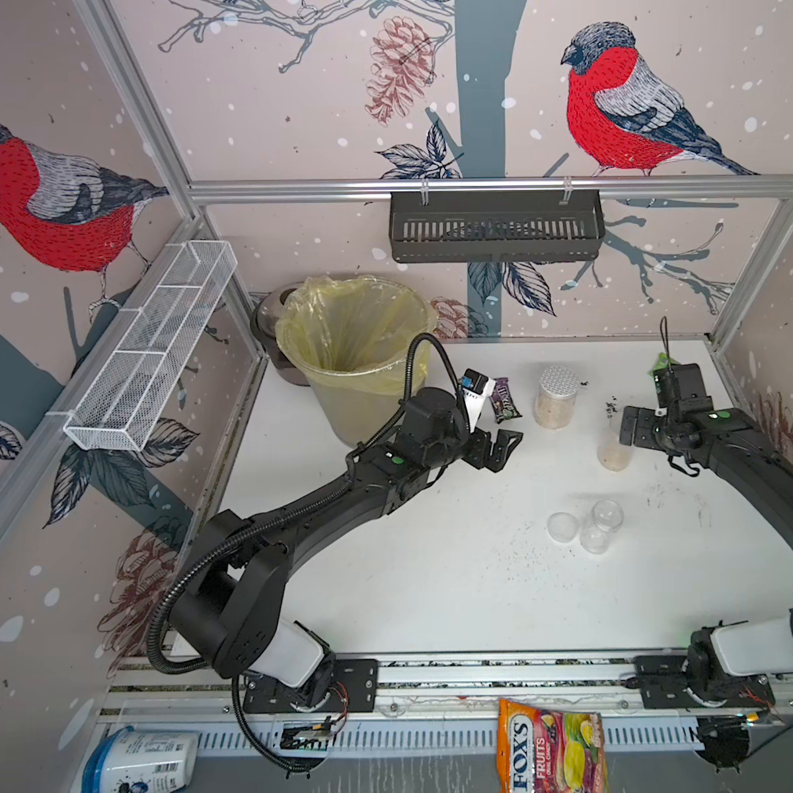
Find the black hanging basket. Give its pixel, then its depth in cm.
(444, 230), 108.4 cm
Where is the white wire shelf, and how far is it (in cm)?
(188, 278), 92.1 cm
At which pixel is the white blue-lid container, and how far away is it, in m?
(128, 760), 0.638 m
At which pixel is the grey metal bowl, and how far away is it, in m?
(264, 319), 1.053 m
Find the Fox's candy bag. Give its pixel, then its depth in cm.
(536, 751), 66.9 cm
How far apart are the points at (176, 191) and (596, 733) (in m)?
1.176
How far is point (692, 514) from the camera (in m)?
0.932
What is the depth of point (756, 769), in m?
0.683
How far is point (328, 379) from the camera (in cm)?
81.9
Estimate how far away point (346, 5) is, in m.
0.759
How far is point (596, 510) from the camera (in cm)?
82.2
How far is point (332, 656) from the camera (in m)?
0.675
